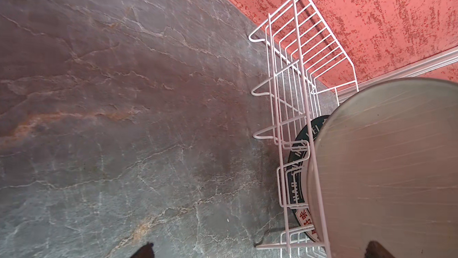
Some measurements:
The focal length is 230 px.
**Question:** how much left or right till im lined up with the grey plate near column 438, row 167
A: 16 centimetres right B: 16 centimetres left
**Answer:** A

**Question:** Determine if the end effector, advanced 7 centimetres along its pointing direction, would still be short of the grey plate near column 438, row 167.
A: No B: Yes
**Answer:** B

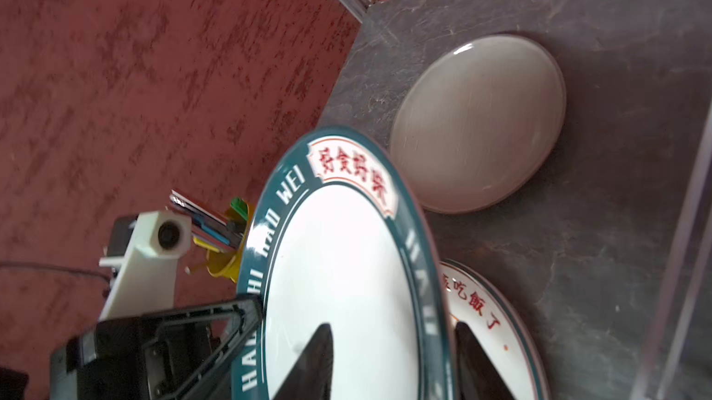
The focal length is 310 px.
**Question:** how much left or right till im lined up with the outer plate near column 333, row 162
A: 3 centimetres right B: 3 centimetres left
**Answer:** B

**Question:** Determine if the end effector, advanced 4 centimetres along its pointing direction, would still be short of the outer plate near column 333, row 162.
A: Yes B: No
**Answer:** A

